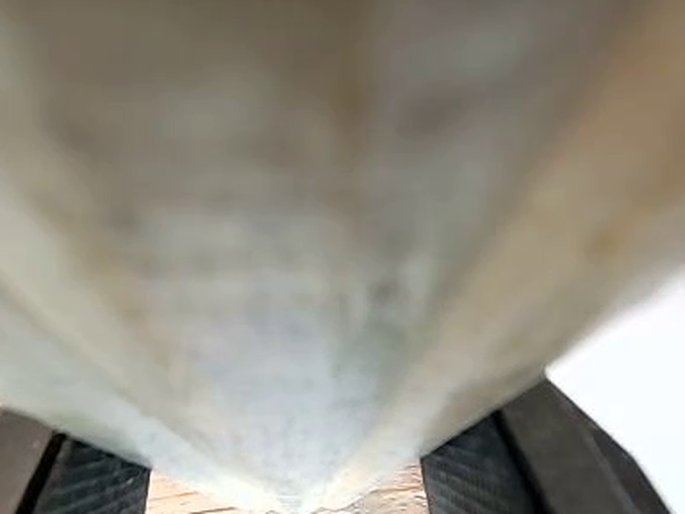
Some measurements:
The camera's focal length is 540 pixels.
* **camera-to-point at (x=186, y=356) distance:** 0.053 metres.
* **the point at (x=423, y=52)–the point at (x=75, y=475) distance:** 0.059 metres.
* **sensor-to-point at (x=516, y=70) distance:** 0.038 metres.
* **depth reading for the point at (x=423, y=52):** 0.036 metres.
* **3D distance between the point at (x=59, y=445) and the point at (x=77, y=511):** 0.009 metres.
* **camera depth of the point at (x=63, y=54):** 0.033 metres.
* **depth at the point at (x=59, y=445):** 0.059 metres.
